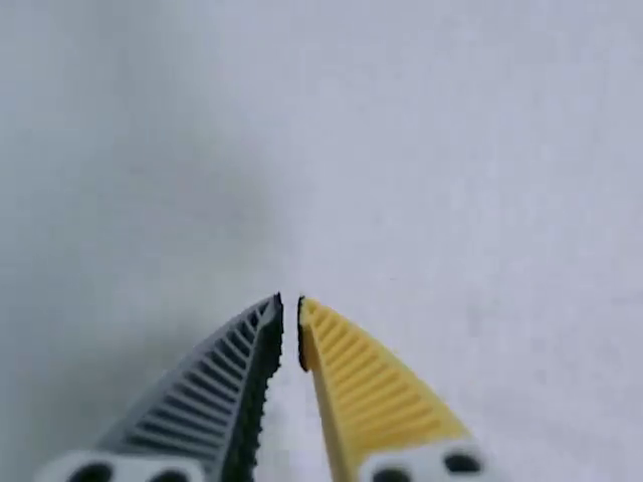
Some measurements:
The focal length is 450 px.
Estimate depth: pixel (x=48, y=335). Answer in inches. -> 8
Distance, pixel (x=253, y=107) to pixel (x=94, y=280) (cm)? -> 10
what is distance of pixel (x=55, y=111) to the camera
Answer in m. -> 0.20
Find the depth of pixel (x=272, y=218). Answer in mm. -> 190
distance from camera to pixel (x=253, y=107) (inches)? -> 8
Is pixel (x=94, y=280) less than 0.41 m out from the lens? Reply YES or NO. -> YES
